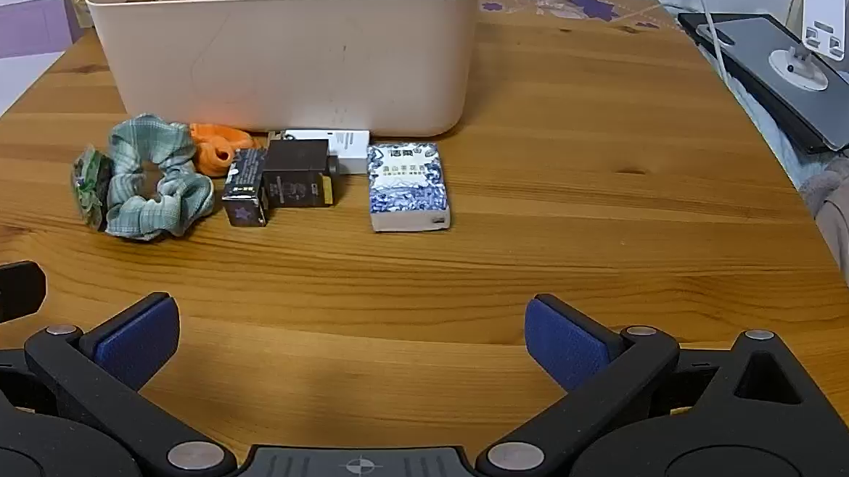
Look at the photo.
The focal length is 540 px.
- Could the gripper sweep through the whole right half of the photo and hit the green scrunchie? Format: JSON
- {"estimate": "no"}
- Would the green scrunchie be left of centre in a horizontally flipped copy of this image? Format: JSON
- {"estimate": "no"}
